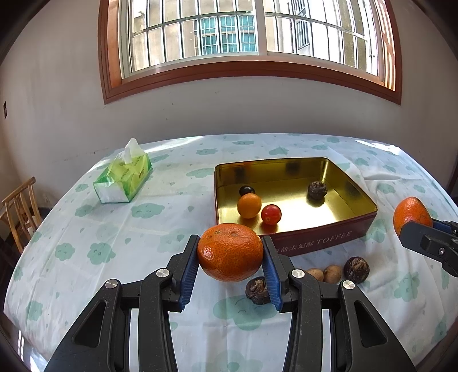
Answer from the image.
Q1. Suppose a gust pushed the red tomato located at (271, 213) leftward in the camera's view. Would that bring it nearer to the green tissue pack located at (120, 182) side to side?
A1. Yes.

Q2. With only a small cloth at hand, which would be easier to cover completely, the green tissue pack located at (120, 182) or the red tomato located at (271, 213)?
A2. The red tomato.

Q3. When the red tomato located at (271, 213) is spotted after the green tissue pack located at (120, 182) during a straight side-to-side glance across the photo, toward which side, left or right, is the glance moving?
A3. Right.

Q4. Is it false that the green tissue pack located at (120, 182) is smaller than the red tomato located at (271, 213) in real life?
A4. Yes.

